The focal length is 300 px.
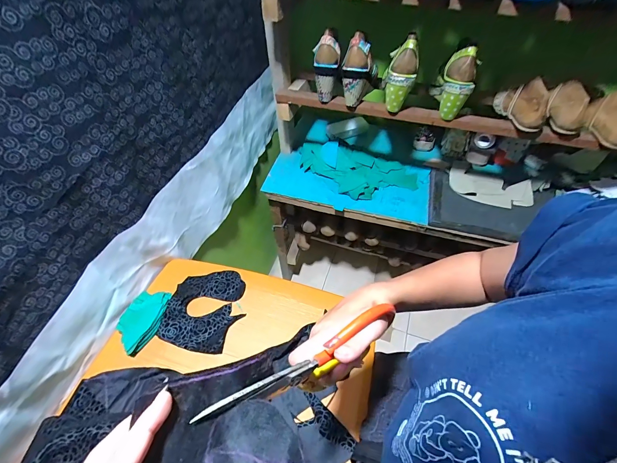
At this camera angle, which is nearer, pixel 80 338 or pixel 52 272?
pixel 52 272

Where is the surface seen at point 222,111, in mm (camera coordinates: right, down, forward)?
(-198, -278, 702)

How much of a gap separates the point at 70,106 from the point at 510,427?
0.56 m

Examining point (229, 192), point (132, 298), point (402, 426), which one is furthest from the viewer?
point (229, 192)

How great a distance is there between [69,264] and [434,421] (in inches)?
20.46

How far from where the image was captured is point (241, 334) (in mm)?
572

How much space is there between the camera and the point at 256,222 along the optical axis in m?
1.10

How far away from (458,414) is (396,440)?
3.53 inches

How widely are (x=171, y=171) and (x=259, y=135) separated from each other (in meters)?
0.40

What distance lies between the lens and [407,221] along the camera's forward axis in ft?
2.87

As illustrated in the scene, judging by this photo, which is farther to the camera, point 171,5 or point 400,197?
point 400,197

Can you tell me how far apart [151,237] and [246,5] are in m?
0.54

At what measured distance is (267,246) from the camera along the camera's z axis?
1.14 meters

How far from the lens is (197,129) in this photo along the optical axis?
628mm

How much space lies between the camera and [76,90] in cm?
39.0

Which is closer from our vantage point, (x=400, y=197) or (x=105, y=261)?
(x=105, y=261)

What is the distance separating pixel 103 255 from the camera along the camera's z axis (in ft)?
1.70

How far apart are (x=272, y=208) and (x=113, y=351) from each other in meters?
0.59

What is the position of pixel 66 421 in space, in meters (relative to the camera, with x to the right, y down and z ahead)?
(-0.358, 0.282, 0.450)

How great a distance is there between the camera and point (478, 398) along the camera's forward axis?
210 mm

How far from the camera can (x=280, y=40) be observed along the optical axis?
28.30 inches

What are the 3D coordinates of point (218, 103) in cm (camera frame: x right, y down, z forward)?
(-20.0, -28.5, 67.8)

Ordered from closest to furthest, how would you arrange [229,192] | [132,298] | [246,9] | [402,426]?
[402,426] < [132,298] < [246,9] < [229,192]
